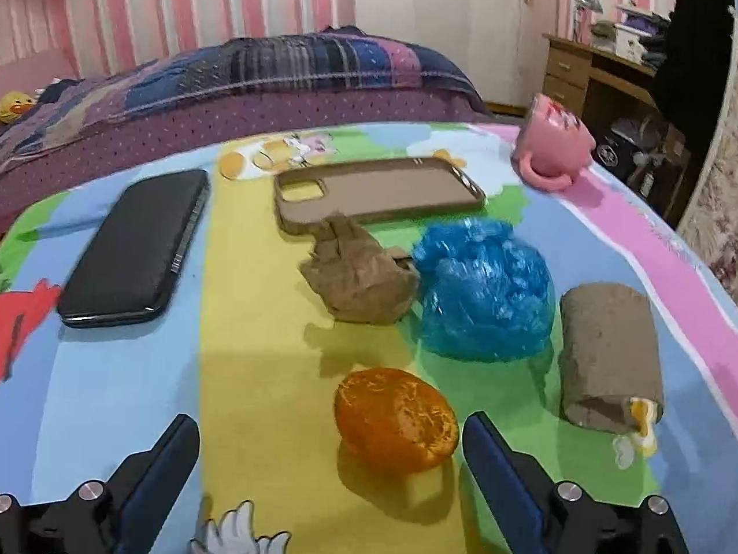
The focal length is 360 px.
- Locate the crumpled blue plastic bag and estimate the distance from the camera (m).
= (486, 290), 0.127 metres
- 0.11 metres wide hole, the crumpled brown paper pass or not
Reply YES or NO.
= YES.
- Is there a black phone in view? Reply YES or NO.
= YES.
